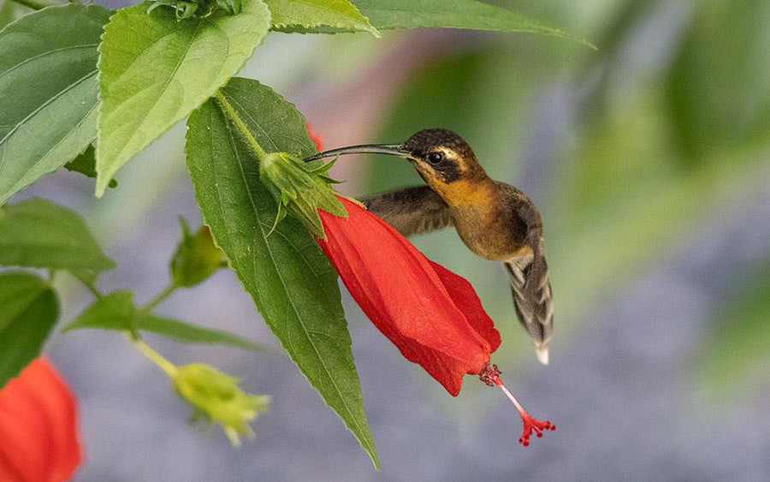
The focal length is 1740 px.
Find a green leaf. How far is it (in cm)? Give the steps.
Position in the image: (281, 252)
Opposite edges: (223, 88), (377, 465)
Size in the image = sqrt((377 - 223)^2 + (465 - 88)^2) = 407 px
True size ≈ 8.5 cm
Depth = focal length * true size / size in the image = 1740 * 8.5 / 407 = 36.3 cm
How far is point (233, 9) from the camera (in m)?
0.357
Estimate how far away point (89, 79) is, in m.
0.369
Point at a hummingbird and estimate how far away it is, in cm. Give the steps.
Position in the image: (470, 217)
Opposite edges: (361, 144), (553, 308)
Size in the image = sqrt((553 - 361)^2 + (308 - 144)^2) = 253 px
True size ≈ 5.4 cm
Depth = focal length * true size / size in the image = 1740 * 5.4 / 253 = 37.1 cm
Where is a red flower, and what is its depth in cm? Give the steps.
Position in the image: (415, 301)
Opposite edges: (307, 127), (541, 435)
Size in the image = sqrt((541 - 307)^2 + (435 - 127)^2) = 387 px
True size ≈ 8.2 cm
Depth = focal length * true size / size in the image = 1740 * 8.2 / 387 = 36.9 cm
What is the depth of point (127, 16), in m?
0.354
